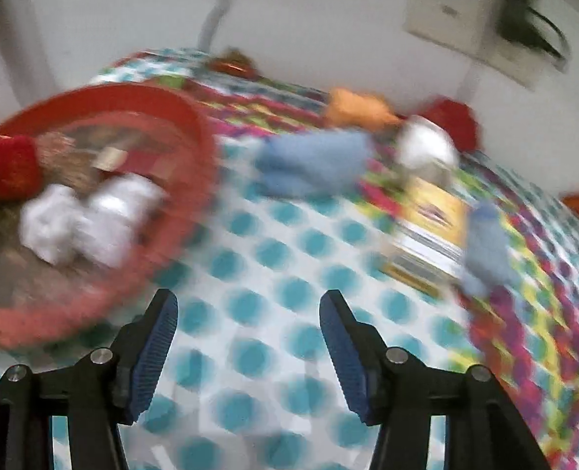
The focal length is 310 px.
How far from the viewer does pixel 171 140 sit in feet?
0.932

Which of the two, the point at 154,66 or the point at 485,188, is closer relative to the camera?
the point at 485,188

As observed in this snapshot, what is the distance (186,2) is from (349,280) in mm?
448

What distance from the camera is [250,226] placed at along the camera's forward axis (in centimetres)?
22.9

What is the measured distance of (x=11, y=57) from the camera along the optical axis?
0.599 m

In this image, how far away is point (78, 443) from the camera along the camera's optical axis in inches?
1.60

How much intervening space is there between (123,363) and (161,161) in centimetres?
18.9

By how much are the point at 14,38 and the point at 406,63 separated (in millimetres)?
1118

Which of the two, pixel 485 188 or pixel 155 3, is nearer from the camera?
pixel 485 188

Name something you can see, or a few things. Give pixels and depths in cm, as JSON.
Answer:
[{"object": "white sock", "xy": [423, 144], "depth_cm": 24.6}, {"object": "blue sock", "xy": [314, 164], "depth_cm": 23.4}, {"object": "orange toy", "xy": [359, 106], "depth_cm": 29.7}, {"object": "tray", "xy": [194, 198], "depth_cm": 18.9}, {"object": "yellow box", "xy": [428, 233], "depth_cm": 20.5}]

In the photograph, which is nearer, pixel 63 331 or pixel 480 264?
pixel 63 331

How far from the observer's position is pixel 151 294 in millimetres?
184

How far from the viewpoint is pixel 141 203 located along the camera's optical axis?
0.192m

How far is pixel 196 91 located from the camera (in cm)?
34.7

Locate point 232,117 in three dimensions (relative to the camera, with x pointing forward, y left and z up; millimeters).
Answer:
(322, 62, 132)

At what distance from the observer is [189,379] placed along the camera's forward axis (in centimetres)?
15.4

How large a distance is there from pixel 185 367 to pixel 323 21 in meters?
0.389

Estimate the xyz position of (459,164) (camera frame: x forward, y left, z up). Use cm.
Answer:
(31.8, -20.4, 7.9)
